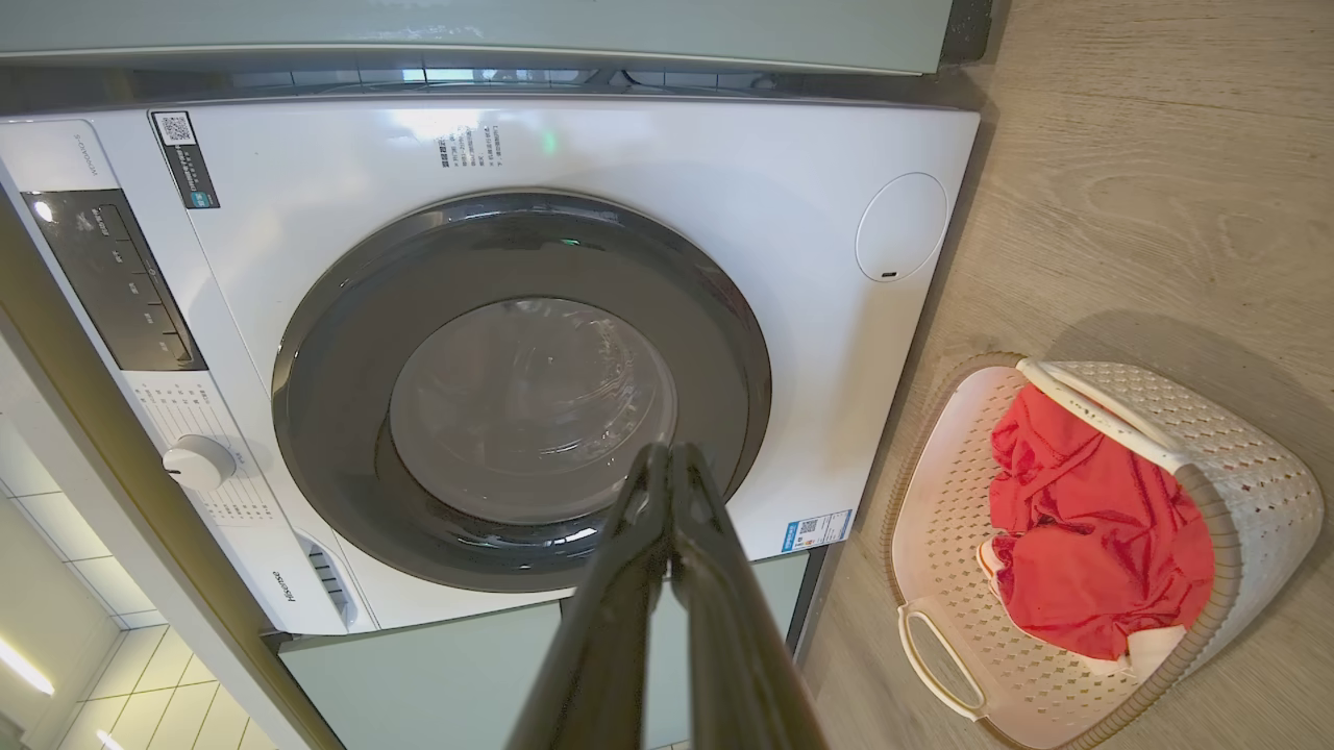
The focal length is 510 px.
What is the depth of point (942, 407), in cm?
43.4
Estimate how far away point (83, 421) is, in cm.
42.5
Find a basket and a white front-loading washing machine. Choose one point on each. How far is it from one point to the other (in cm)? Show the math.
Basket: pixel (1054, 706), depth ≈ 39.7 cm
White front-loading washing machine: pixel (423, 295), depth ≈ 43.2 cm
Difference across the image ≈ 61.8 cm
Depth difference = 43.2 - 39.7 = 3.5 cm
Distance = √(difference across the image² + depth difference²) = √(61.8² + 3.5²) = 61.9 cm
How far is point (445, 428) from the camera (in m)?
0.539
